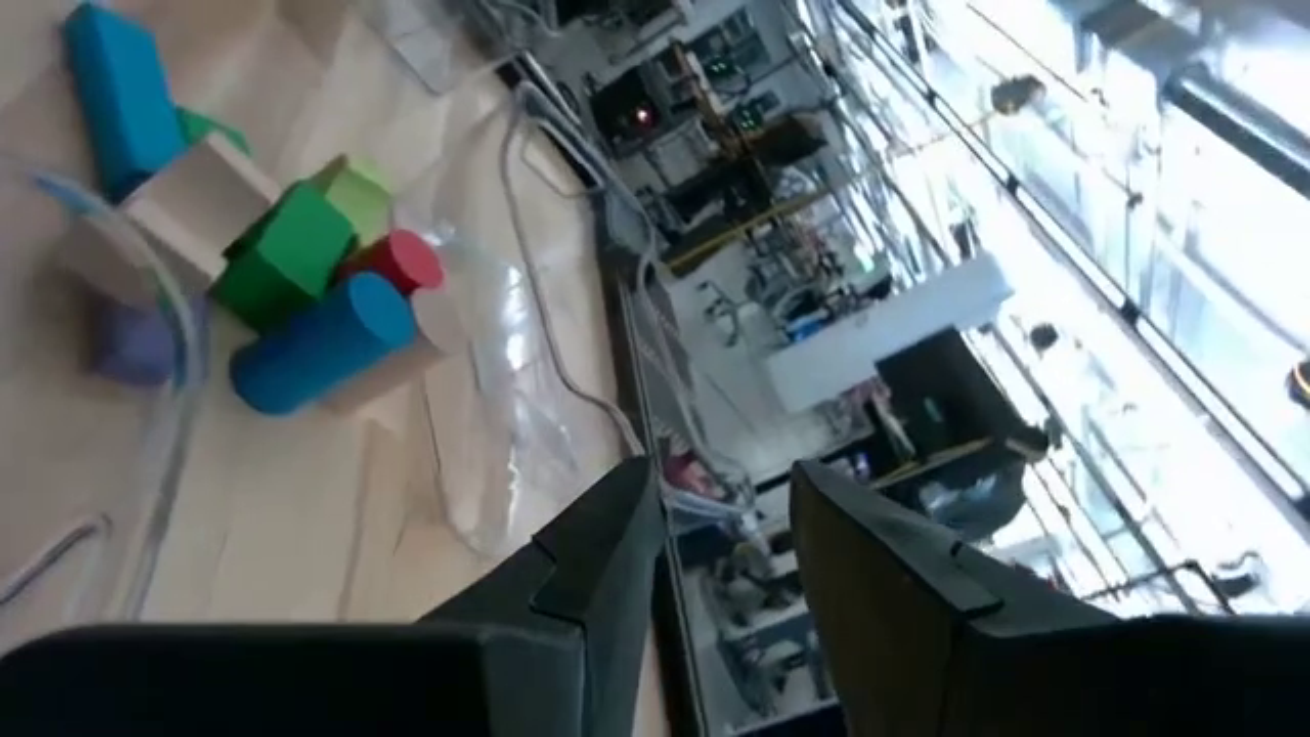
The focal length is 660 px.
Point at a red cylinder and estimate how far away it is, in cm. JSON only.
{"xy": [398, 256], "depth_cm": 26.6}
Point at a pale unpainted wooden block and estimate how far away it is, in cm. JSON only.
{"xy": [201, 201], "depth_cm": 22.3}
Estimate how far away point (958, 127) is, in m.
4.165
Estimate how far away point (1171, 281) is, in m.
3.466
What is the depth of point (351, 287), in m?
0.230
